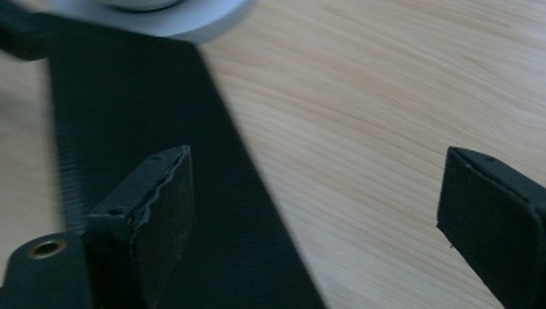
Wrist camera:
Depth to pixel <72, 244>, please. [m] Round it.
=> 0.07 m from the camera.
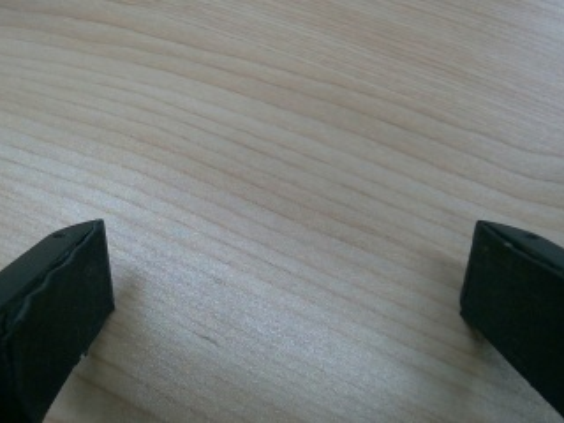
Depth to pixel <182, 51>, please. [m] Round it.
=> 0.14 m from the camera.
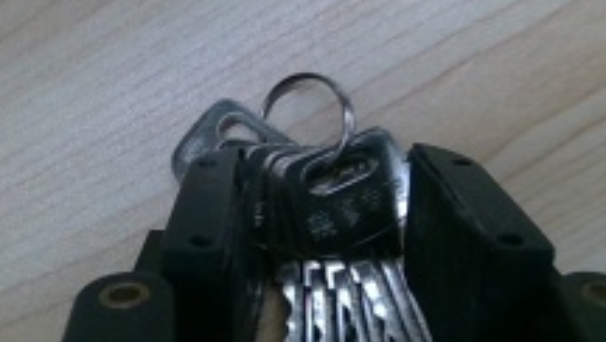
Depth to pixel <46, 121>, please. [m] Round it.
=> 0.12 m from the camera.
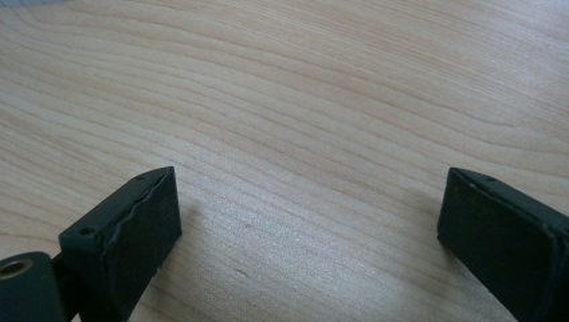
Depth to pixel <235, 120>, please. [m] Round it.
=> 0.12 m from the camera.
